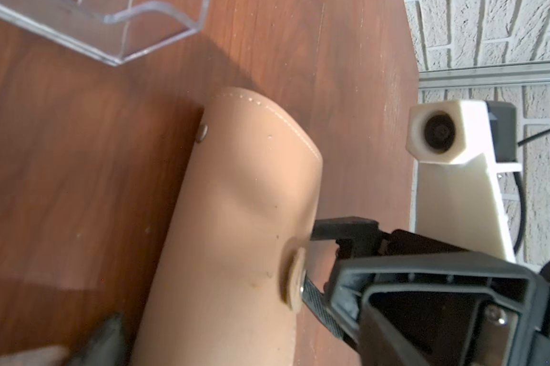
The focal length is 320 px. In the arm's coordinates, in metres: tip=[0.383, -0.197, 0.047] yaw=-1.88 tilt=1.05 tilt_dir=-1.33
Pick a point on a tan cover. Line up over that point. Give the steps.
Tan cover: pixel (215, 347)
Going straight down, the gripper lands at: (244, 320)
Gap right in the picture ≈ -0.010 m
Gap up in the picture ≈ -0.003 m
Picture right, in the arm's axes = (cos(yaw), sin(yaw)) = (cos(-1.88), sin(-1.88)) = (-0.304, -0.953)
Picture up, in the arm's axes = (-sin(yaw), cos(yaw)) = (0.953, -0.304)
Move = gap right · picture right + gap up · picture up = -0.010 · (-0.304, -0.953) + (-0.003) · (0.953, -0.304) = (0.000, 0.010) m
Target = tip + move = (0.383, -0.197) + (0.000, 0.010) = (0.383, -0.187) m
Distance to move = √(0.000² + 0.010²) = 0.010 m
Already lined up (within 0.02 m)? 0.010 < 0.02, so yes
